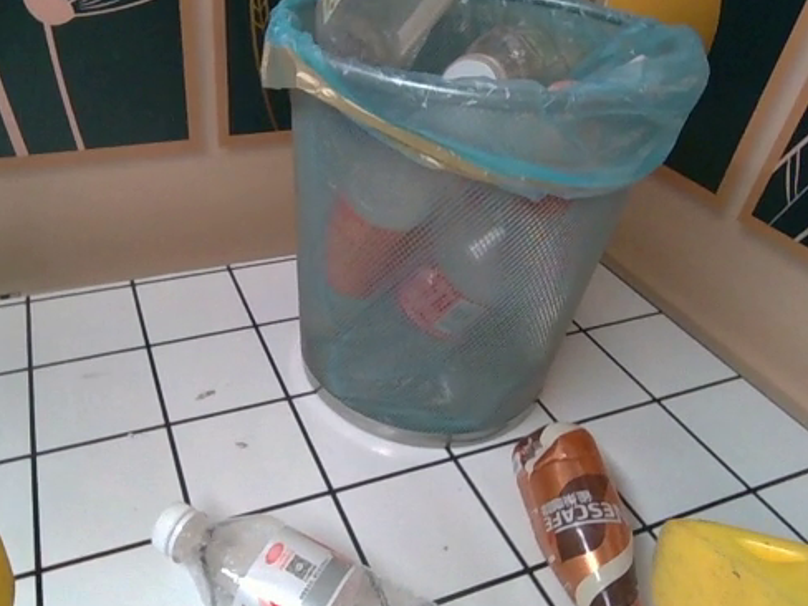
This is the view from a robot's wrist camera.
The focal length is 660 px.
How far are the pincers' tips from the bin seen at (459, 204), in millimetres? 295 mm
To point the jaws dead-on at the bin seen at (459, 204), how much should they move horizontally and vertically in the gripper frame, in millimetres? right by 77 mm and down by 32 mm
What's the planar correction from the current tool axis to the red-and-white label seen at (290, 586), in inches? left by 0.6 in and down by 8.2 in
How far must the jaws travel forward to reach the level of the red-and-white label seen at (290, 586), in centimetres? 17.7 cm
